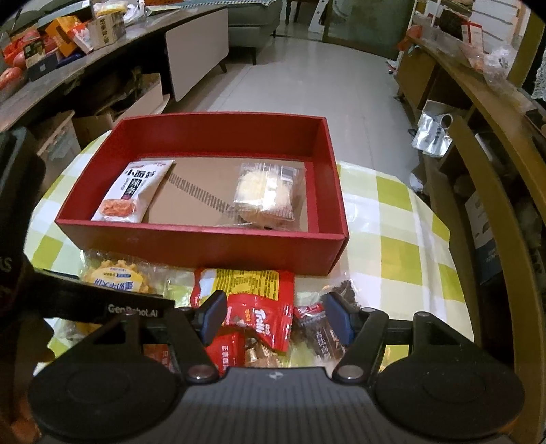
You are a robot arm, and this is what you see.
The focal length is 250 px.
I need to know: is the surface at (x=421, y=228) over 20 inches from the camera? No
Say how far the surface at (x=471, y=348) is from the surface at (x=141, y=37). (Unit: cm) Approx. 77.6 centimetres
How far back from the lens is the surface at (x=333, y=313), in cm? Approx. 11.6 centimetres
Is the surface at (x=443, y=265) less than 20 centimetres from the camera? No
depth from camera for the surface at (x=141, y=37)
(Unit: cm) Approx. 43.1 centimetres
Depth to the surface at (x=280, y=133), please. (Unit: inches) Approx. 12.8 inches
